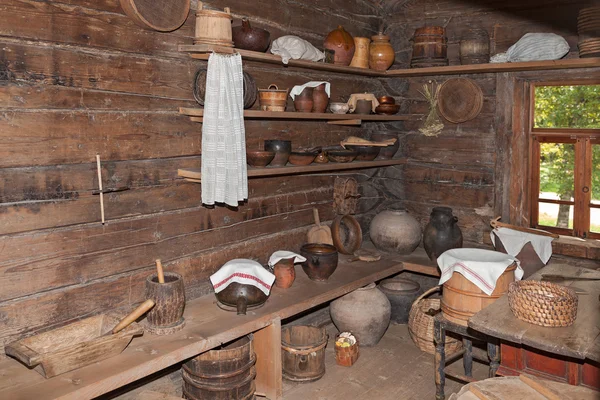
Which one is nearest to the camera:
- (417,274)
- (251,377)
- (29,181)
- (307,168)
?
(29,181)

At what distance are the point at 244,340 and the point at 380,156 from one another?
7.56 feet

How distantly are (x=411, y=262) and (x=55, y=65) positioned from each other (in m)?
3.08

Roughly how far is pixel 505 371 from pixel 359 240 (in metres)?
2.02

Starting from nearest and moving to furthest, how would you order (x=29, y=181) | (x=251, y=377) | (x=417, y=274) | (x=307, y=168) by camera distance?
(x=29, y=181), (x=251, y=377), (x=307, y=168), (x=417, y=274)

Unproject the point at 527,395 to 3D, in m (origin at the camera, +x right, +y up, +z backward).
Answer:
(0.96, -0.83, -2.38)

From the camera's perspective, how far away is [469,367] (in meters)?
3.82

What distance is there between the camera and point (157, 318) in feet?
10.5

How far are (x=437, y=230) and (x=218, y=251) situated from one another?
1789mm

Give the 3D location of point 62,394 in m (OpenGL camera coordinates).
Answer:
(-1.06, -0.87, -2.51)

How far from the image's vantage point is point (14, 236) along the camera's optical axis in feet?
9.52

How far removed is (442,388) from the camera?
357 centimetres

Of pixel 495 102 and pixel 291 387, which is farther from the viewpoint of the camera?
pixel 495 102

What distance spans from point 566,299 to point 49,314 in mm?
2713

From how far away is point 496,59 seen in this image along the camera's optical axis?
14.6 feet

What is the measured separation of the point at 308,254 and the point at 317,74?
1.54m

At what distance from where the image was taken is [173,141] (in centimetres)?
360

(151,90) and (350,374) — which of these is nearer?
(151,90)

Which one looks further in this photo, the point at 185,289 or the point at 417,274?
the point at 417,274

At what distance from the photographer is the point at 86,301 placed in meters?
3.23

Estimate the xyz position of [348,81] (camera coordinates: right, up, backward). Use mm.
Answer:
(435, 1064, -5047)

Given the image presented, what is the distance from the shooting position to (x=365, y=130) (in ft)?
17.4

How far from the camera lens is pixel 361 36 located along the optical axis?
5.14 meters
